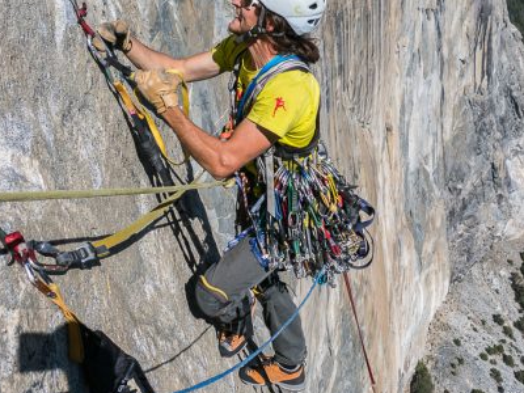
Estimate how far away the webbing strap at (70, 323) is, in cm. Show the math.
Edge pixels: (40, 278), (82, 362)
Real size ≈ 43.7 cm
Apparent size = √((82 - 40)² + (362 - 278)²) = 94 px
Focal length ≈ 650 px
Distance = focal length · real size / apparent size = 650 · 43.7 / 94 = 302.2 cm
